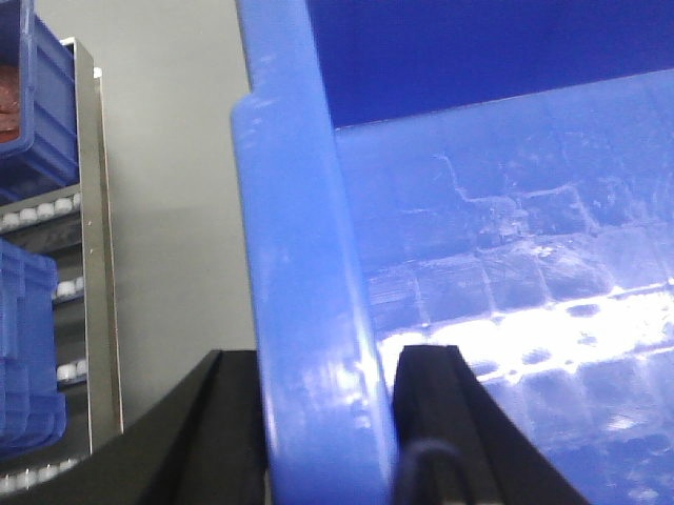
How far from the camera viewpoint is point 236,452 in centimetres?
8.1

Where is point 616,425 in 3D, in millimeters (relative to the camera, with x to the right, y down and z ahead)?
(142, 96, 254)

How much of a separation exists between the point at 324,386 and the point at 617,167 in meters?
0.265

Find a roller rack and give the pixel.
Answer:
(90, 264)

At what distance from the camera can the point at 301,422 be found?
89 mm

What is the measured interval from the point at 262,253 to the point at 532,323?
20.8cm

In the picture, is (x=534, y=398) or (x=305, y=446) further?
(x=534, y=398)

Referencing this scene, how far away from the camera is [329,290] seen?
0.100 metres

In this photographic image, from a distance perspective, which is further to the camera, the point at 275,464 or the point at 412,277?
the point at 412,277

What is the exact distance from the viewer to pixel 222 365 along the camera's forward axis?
0.103 metres

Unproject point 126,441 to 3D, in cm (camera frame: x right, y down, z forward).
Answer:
(-3.0, 3.2, 7.9)

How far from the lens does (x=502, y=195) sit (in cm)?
28.1

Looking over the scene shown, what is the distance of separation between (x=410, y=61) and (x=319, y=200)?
18.0cm

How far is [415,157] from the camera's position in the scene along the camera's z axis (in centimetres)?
29.6

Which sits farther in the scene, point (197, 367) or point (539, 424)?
point (539, 424)

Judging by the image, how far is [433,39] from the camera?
0.253 metres

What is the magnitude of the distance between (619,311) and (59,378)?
861 millimetres

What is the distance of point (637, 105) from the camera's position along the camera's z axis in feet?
1.005
